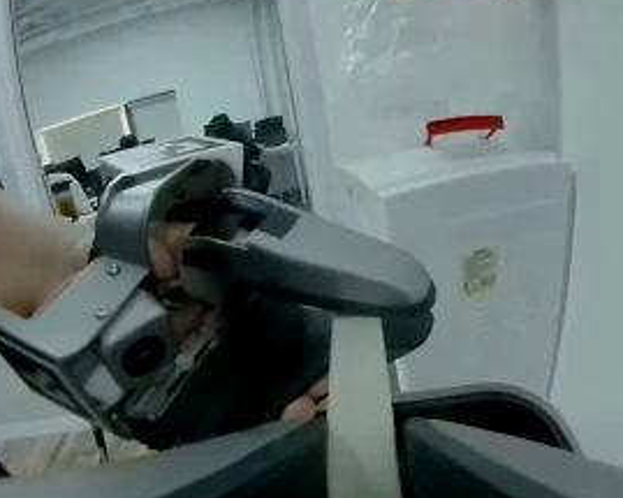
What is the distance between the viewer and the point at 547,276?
433mm

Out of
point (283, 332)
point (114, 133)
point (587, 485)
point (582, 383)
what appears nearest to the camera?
point (587, 485)

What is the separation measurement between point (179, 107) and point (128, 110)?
710 millimetres

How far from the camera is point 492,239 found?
1.319ft

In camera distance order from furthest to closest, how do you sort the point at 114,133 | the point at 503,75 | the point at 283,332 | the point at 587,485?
the point at 114,133 → the point at 503,75 → the point at 283,332 → the point at 587,485

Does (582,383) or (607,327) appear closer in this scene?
(607,327)

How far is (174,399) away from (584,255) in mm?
516

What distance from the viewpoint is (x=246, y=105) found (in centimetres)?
456.4

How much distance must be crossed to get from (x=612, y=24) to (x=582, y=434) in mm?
634

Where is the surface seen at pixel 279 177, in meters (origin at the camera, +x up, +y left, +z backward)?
(0.881, 0.408, -4.279)

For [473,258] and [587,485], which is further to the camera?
[473,258]

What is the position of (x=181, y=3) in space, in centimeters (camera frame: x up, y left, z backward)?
(321.1, 181.1, -405.1)

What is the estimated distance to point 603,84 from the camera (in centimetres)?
30.1

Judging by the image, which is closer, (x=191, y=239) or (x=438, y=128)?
(x=191, y=239)

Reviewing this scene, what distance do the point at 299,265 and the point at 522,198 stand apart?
0.37 metres

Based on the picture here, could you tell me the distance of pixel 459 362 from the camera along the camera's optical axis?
1.530 ft

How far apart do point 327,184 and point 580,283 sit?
817 millimetres

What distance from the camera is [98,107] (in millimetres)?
4423

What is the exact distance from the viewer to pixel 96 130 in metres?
4.44

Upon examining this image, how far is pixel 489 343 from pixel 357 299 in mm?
424

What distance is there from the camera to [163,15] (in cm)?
410.7

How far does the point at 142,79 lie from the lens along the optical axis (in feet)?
14.36

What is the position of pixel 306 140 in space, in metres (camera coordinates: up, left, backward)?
(0.341, 0.020, -1.075)
